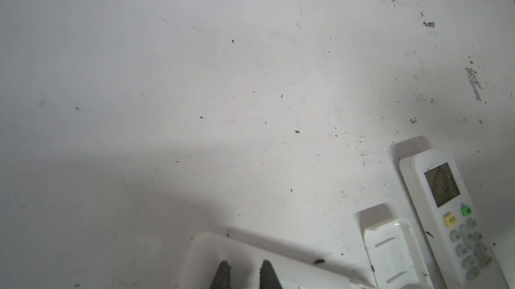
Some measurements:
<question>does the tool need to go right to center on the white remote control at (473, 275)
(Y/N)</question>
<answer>Y</answer>
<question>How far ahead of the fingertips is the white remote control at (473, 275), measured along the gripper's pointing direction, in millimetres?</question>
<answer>Around 36 millimetres forward.</answer>
